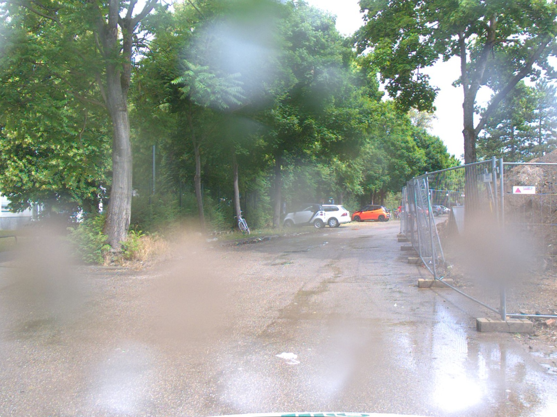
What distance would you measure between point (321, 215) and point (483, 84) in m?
18.4

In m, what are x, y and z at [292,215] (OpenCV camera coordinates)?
(0.90, 0.43, 35.36)

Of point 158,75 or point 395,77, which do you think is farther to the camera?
point 158,75

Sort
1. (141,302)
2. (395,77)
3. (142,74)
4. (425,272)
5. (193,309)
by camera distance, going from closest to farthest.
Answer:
(193,309), (141,302), (425,272), (395,77), (142,74)

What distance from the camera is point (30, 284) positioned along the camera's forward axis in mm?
11155

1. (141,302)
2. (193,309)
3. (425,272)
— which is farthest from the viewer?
(425,272)

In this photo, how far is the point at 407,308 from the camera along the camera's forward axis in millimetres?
8224

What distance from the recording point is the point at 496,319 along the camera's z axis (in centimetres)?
665

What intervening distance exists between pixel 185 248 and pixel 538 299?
10.4 metres

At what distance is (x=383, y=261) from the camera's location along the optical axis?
13.8 metres

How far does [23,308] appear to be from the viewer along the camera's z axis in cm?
857

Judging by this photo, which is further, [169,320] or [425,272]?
[425,272]

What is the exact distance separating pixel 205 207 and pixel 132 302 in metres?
14.1

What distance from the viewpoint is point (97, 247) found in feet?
43.8

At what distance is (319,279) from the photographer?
11329 mm

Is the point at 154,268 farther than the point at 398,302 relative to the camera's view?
Yes

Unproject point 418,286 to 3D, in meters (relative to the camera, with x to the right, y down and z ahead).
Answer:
(2.57, 1.36, 10.25)

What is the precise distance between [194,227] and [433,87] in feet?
32.6

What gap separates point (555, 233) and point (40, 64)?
44.9 feet

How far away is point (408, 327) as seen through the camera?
268 inches

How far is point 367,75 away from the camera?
1429 centimetres

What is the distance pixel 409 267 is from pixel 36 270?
8.60 metres

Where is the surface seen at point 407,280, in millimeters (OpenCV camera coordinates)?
(2511, 1346, 10902)
